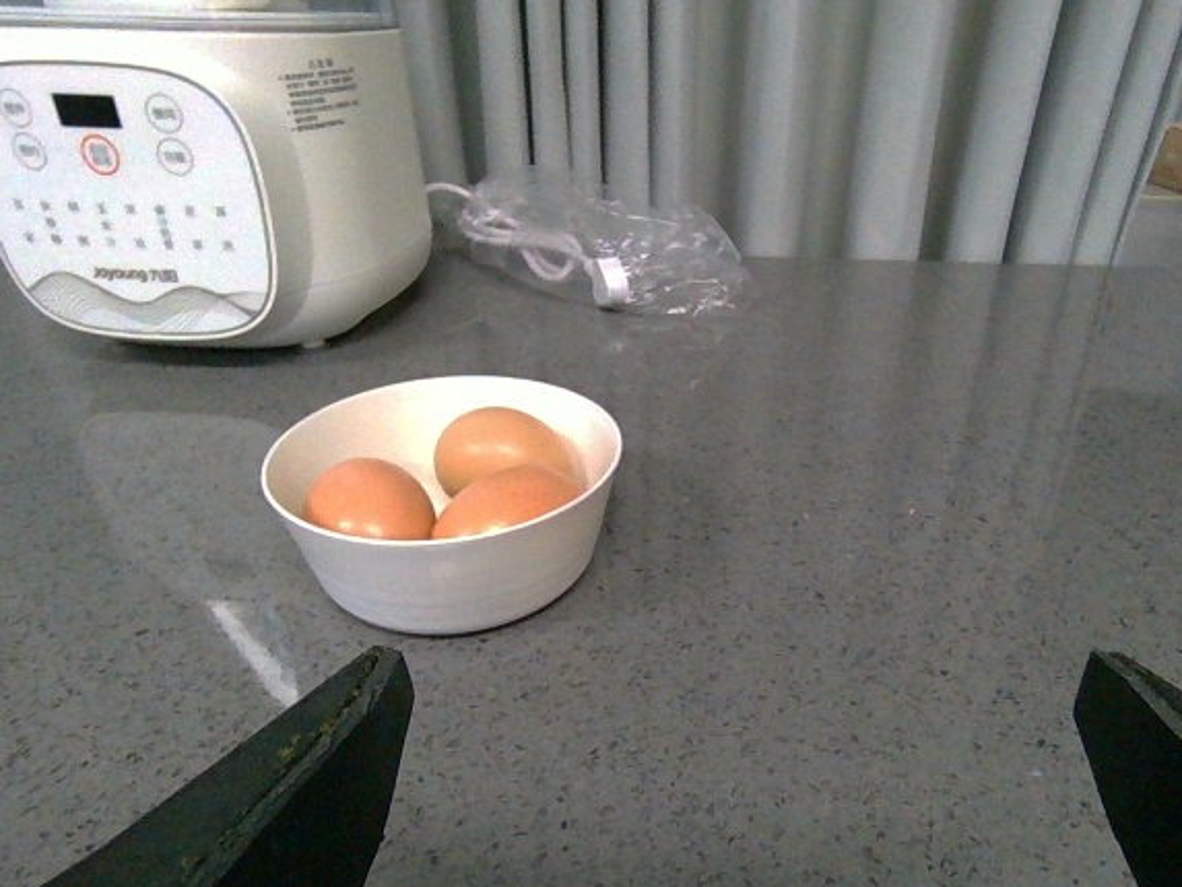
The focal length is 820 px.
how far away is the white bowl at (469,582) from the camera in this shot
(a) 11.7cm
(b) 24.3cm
b

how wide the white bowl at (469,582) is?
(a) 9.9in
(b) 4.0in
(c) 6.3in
b

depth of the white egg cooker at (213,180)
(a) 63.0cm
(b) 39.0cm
b

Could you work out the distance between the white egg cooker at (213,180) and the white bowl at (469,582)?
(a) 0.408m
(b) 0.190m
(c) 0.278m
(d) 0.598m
c

